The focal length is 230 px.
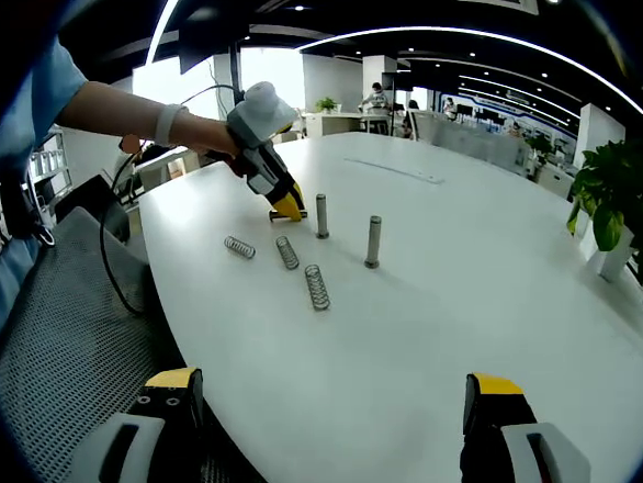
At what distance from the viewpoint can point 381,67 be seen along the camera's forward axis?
3.568 m

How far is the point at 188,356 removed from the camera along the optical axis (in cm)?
16.1

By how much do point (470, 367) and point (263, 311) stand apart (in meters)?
0.190

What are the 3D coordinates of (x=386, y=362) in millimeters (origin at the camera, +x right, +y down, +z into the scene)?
(50, 92, 156)

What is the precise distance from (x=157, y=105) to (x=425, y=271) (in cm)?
39.3

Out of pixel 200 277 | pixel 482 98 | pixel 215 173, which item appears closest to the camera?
pixel 200 277

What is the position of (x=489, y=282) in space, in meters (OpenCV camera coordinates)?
(0.196, 0.043, 0.217)

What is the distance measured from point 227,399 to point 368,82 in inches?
208.33

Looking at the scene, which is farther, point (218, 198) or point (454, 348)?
point (218, 198)

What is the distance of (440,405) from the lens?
0.119 m

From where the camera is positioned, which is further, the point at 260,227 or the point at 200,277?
the point at 260,227

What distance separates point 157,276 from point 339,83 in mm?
5343

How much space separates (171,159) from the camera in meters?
2.103

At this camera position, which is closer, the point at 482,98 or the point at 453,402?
the point at 453,402

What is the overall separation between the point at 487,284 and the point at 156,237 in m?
0.507

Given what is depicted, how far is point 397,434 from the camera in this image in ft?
0.353

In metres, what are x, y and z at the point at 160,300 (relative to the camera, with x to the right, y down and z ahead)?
(-0.188, 0.063, 0.219)

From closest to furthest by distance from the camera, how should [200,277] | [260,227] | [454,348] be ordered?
[454,348], [200,277], [260,227]

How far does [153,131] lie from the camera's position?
0.219 m

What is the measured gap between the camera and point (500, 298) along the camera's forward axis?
19.5cm

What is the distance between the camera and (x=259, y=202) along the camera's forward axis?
416mm

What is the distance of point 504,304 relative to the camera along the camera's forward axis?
18.7cm

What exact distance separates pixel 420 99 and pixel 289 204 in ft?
15.359
